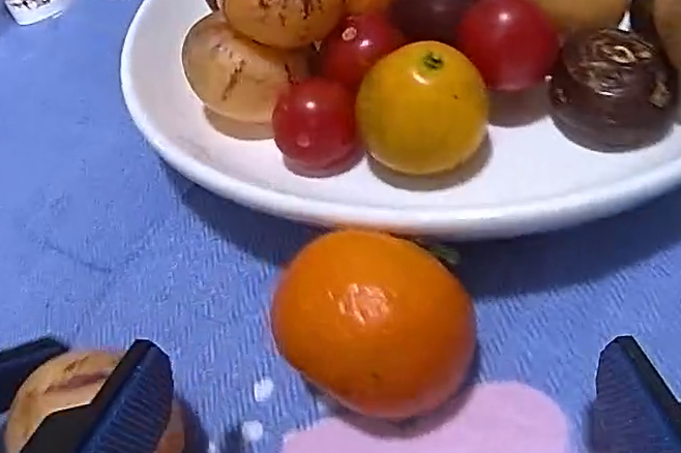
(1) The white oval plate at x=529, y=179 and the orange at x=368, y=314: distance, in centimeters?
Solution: 7.9 cm or so.
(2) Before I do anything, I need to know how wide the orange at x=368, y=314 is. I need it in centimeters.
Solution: It's about 4.5 cm across.
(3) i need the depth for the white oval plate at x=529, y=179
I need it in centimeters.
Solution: Around 18.3 cm.
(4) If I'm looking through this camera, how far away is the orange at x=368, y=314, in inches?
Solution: Around 4.9 in.
